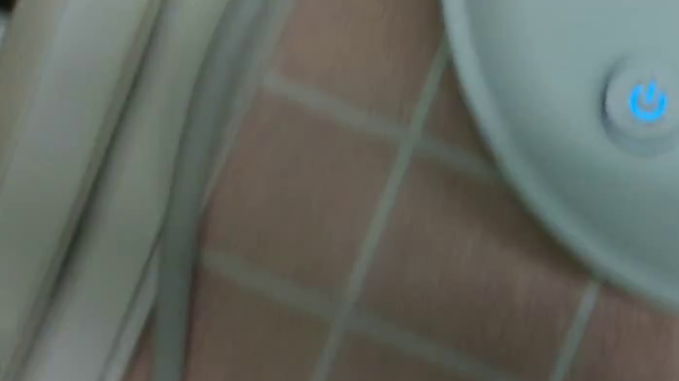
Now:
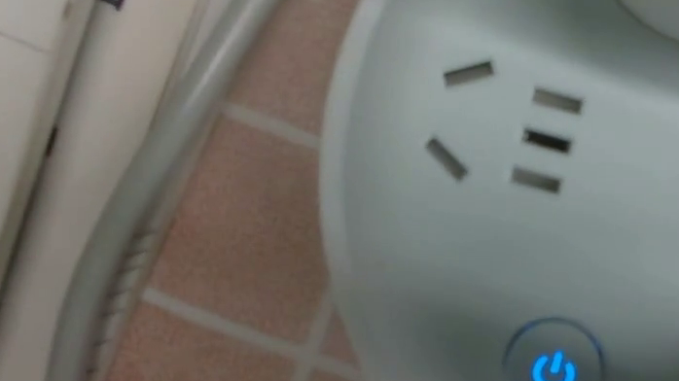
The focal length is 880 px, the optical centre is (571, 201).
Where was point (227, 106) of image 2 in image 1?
out of view
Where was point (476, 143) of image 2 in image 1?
out of view
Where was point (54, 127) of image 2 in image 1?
out of view
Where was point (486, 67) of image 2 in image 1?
out of view
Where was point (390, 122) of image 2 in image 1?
out of view
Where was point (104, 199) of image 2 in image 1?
out of view
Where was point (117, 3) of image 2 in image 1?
out of view
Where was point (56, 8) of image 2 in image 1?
out of view
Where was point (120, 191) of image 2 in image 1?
out of view
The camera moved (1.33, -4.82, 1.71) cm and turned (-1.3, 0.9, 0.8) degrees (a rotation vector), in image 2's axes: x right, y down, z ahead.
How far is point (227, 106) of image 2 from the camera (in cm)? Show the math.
In image 1: out of view, so can't triangulate
Depth ~ 16.7 cm
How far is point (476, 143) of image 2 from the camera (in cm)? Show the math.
In image 1: out of view, so can't triangulate
Depth ~ 13.6 cm
